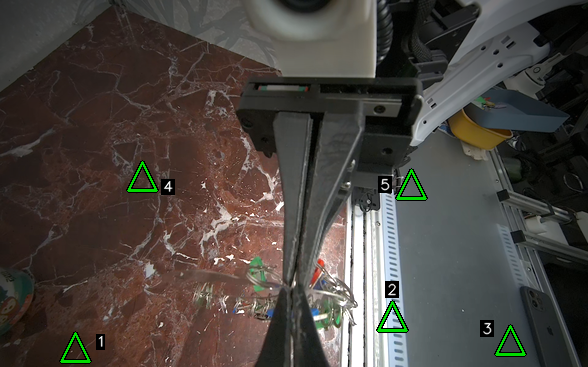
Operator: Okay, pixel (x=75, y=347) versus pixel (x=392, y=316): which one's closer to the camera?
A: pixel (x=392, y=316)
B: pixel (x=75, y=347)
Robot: B
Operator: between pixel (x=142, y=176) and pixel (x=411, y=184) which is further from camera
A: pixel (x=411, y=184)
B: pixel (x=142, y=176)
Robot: A
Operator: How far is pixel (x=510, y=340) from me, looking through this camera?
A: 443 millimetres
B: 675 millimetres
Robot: A
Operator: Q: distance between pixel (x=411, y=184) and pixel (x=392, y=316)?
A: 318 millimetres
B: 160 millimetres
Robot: A
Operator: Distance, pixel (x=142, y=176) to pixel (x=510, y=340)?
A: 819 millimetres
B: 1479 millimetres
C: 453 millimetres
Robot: A
